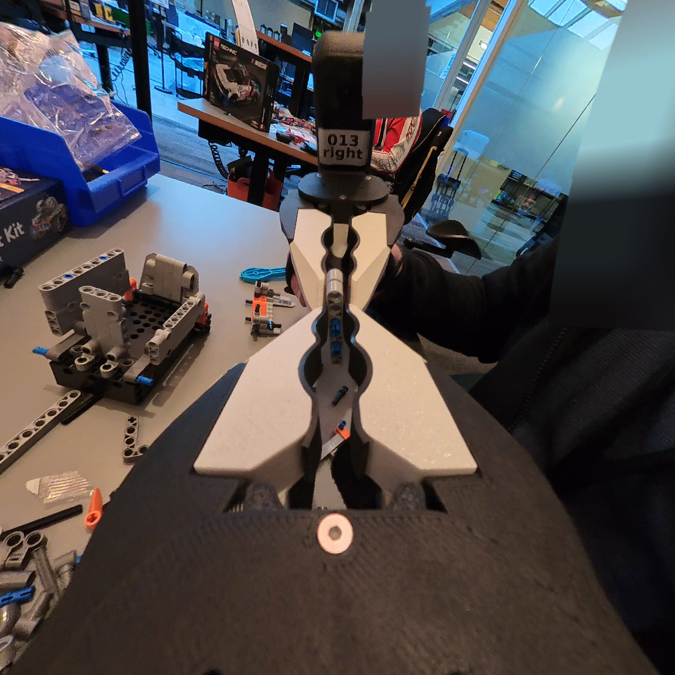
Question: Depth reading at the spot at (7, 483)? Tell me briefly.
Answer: Roughly 0.164 metres from the viewpoint.

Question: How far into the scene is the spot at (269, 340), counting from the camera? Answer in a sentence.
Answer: It's about 0.316 metres away.

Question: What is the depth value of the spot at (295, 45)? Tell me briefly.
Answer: Somewhere near 4.498 metres.

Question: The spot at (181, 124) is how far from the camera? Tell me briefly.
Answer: Maybe 3.386 metres.

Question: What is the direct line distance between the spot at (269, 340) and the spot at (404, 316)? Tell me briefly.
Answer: Just about 0.171 metres.

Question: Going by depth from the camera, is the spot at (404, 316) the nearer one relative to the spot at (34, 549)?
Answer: No

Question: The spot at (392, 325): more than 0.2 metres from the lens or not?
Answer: Yes

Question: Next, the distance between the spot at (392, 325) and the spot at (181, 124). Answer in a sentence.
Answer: They're about 4.384 metres apart.

